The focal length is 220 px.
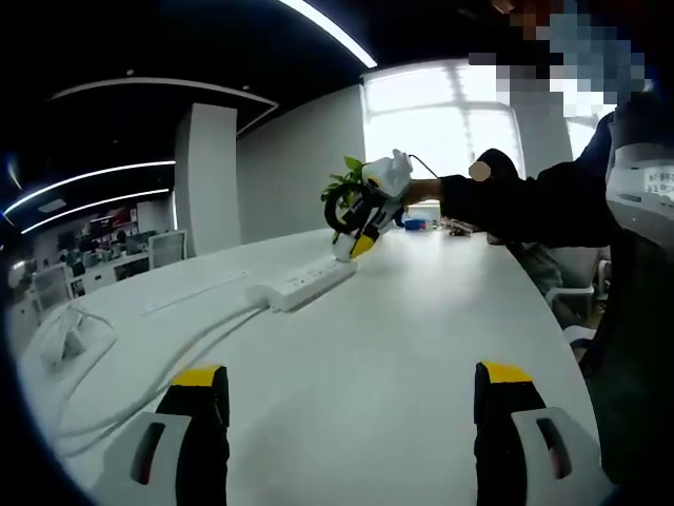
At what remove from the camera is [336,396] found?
146 mm

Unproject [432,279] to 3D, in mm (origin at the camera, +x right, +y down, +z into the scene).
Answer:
(152, 28, 375)

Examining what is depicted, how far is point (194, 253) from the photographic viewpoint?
2.78m

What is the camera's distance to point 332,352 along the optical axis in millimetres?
202

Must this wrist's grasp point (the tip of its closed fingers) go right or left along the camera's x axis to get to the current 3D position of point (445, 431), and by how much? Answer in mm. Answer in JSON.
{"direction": "right", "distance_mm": 65}

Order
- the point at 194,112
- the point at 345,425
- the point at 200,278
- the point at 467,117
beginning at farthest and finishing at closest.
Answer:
the point at 194,112 → the point at 467,117 → the point at 200,278 → the point at 345,425

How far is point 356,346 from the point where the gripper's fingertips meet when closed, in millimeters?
92

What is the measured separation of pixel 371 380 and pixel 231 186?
3.82m

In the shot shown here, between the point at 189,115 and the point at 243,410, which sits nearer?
the point at 243,410

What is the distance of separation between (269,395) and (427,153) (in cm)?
247.6

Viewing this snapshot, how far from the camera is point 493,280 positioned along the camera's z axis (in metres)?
0.34

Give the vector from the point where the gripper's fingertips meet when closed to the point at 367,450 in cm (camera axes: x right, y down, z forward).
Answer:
(1.5, 6.0, -2.7)

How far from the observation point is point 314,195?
2.90 m

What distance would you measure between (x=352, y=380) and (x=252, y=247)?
91.7 cm

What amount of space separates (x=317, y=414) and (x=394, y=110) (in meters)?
2.77

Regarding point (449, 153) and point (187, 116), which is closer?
point (449, 153)

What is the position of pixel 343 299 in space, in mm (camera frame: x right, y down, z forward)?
(-4, 52, 326)

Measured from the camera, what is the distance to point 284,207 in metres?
3.26

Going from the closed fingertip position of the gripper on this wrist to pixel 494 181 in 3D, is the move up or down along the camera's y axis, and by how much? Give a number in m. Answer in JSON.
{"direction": "up", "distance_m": 0.213}

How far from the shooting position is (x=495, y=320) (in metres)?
0.21

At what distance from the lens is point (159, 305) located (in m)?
0.32

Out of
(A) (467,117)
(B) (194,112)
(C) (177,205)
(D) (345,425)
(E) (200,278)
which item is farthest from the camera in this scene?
(C) (177,205)

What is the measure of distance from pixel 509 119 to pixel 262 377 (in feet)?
8.62

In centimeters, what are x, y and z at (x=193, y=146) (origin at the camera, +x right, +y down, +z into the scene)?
(-224.1, -172.8, 234.7)

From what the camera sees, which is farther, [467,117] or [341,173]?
[341,173]

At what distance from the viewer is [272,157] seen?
3197 mm

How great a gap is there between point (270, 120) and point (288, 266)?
146.68 inches
